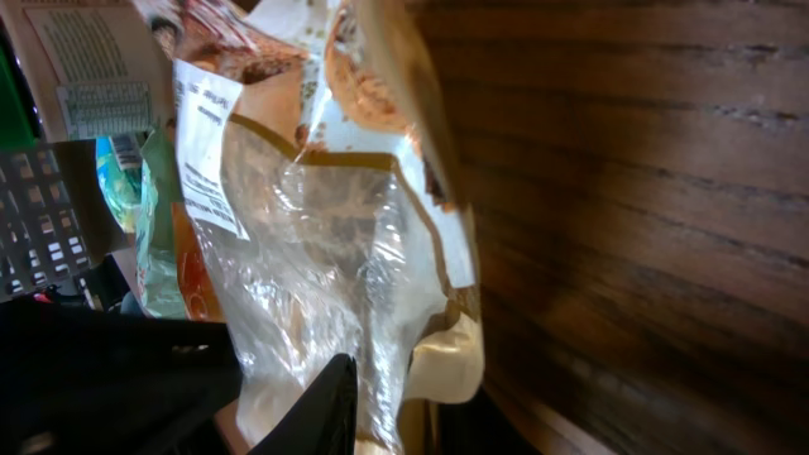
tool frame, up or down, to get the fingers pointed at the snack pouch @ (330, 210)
up
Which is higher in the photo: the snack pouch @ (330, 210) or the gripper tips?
the snack pouch @ (330, 210)
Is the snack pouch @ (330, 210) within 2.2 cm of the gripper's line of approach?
no
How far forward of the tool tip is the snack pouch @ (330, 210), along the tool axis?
1.2 cm
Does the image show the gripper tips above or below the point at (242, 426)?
above
